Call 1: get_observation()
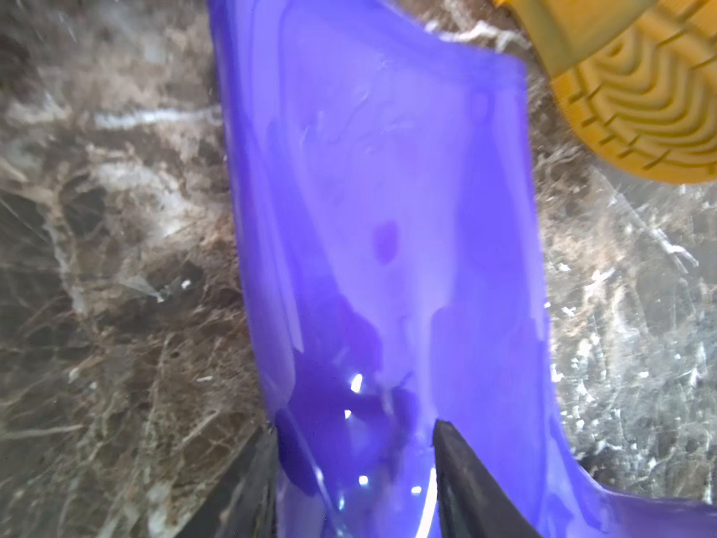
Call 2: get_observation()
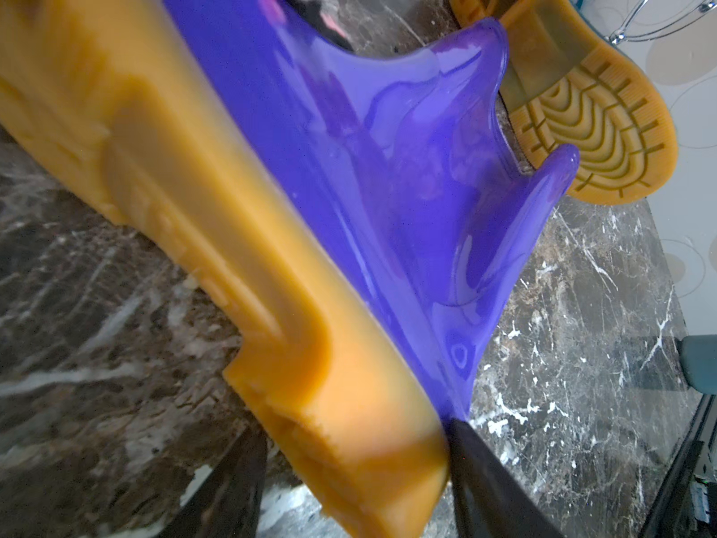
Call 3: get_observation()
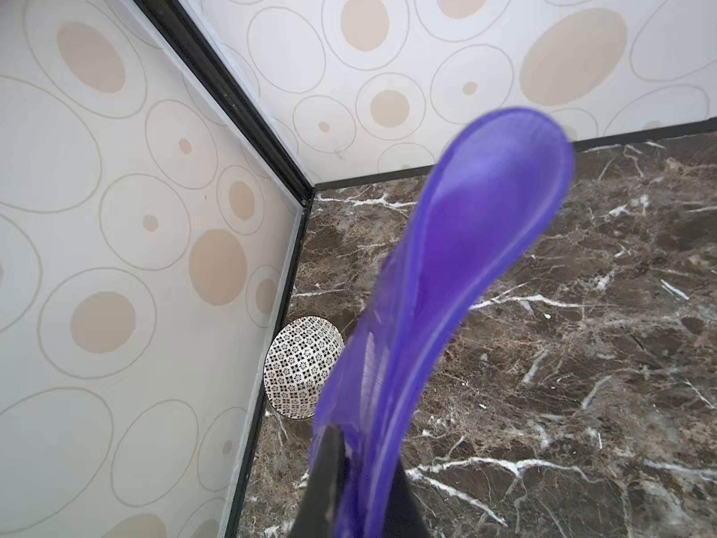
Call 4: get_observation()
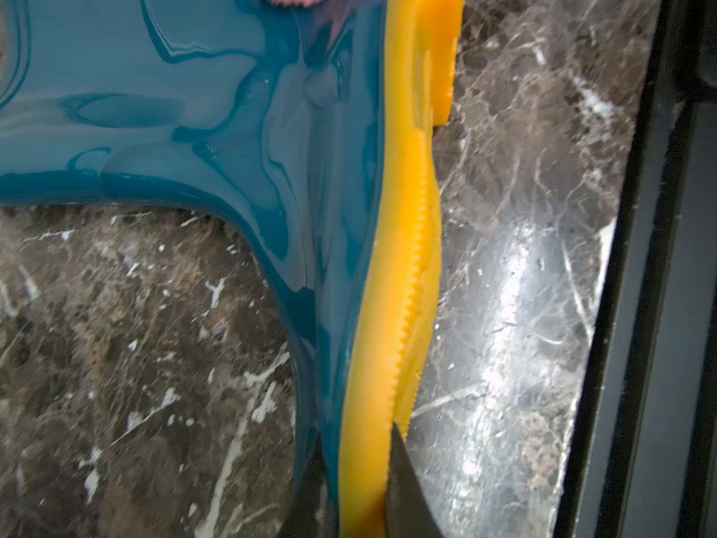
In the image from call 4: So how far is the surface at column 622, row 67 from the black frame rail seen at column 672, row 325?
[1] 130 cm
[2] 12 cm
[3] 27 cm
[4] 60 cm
2
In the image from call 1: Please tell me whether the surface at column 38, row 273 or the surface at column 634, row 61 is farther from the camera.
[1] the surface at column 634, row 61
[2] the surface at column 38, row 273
1
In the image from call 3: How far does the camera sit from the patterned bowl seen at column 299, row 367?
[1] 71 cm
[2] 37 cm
2
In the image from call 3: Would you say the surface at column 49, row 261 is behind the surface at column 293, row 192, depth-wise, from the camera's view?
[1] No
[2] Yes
1
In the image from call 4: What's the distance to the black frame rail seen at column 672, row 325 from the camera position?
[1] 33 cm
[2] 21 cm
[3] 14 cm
3
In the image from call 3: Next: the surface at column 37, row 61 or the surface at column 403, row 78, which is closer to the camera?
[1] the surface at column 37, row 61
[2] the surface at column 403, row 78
1
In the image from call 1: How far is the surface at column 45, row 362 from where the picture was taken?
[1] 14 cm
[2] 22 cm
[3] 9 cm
3
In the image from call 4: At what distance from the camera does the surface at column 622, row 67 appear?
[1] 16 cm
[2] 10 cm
1
